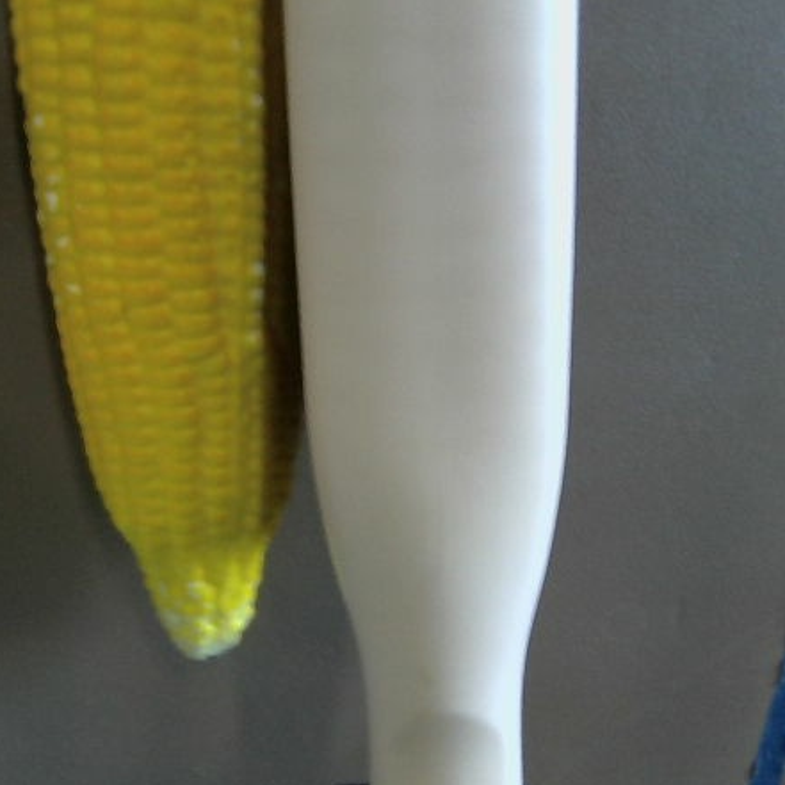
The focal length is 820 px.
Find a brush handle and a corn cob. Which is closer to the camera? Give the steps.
Brush handle: at (433, 75), depth ~ 9.9 cm
Corn cob: at (136, 57), depth ~ 12.5 cm
Compare the depths: 9.9 < 12.5
Answer: brush handle
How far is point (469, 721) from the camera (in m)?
0.111
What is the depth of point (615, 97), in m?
0.178
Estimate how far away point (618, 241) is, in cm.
18.8
